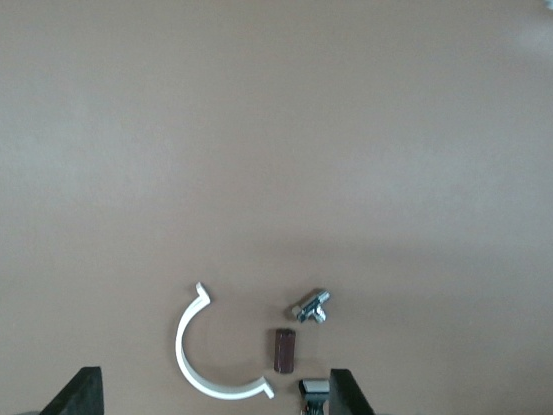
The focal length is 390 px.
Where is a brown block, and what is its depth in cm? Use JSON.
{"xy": [285, 349], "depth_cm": 56.9}
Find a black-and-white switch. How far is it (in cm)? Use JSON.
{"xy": [313, 390], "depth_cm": 57.8}
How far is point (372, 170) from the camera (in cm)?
56.6
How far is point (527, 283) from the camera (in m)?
0.611
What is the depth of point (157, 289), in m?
0.556
